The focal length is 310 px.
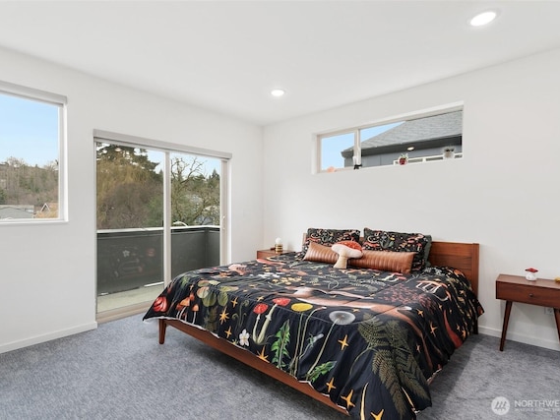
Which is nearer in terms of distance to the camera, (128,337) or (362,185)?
(128,337)

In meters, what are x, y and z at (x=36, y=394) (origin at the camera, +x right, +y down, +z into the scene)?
(-1.55, 1.18, 1.90)

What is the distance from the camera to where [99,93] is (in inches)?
120

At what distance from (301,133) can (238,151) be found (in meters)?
0.95

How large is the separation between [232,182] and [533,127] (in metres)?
3.34

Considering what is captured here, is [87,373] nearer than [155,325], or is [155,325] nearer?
[87,373]

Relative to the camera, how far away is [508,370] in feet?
7.59

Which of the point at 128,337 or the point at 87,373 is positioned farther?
the point at 128,337

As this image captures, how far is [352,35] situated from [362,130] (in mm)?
1659

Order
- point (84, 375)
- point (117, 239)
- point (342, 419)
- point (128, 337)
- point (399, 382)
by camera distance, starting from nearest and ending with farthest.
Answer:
point (399, 382) → point (342, 419) → point (84, 375) → point (128, 337) → point (117, 239)

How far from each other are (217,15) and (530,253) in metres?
3.18

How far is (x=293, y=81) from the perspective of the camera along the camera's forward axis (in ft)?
10.5

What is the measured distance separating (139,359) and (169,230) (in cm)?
164

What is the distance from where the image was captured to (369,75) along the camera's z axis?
3.07 metres

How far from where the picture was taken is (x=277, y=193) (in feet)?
15.5

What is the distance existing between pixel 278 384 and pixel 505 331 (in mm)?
1937

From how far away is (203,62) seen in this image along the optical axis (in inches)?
108

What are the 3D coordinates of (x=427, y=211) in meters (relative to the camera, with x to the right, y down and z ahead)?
(1.55, 0.02, 3.32)

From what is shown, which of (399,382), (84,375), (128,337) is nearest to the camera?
(399,382)

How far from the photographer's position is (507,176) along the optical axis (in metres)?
2.88

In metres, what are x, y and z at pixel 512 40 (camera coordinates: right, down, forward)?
(1.83, -1.33, 2.52)

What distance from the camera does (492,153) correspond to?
296 cm

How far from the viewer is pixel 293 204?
14.7 ft
